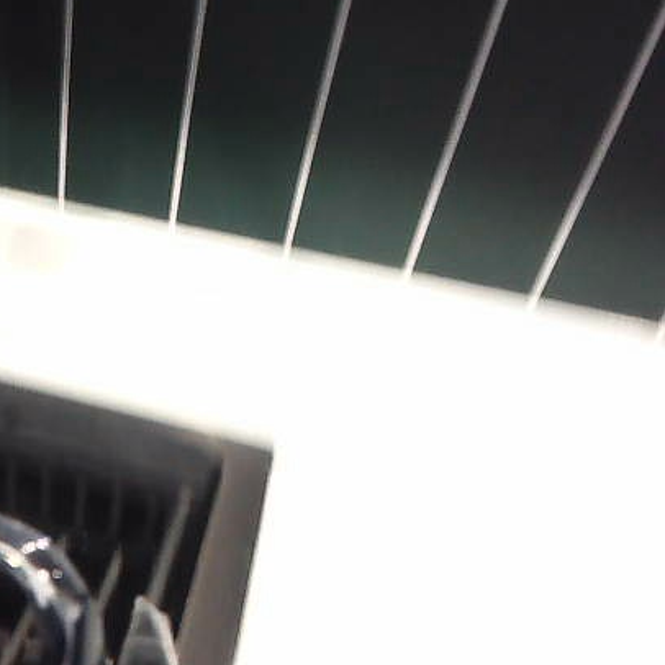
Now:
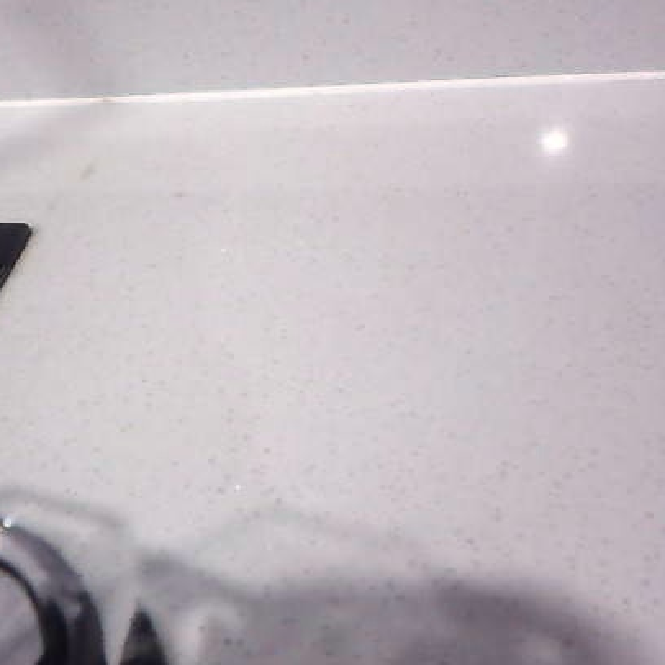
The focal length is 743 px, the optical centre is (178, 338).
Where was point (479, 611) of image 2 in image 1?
out of view
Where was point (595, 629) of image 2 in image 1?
out of view
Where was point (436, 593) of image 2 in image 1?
out of view
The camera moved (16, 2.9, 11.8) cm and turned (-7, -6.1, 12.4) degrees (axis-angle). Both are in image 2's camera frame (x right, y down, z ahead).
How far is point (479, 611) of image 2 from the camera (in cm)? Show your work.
Same point in image 1: out of view, so can't triangulate
Depth ≈ 15.6 cm
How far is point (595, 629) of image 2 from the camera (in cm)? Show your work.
Same point in image 1: out of view, so can't triangulate
Depth ≈ 15.0 cm
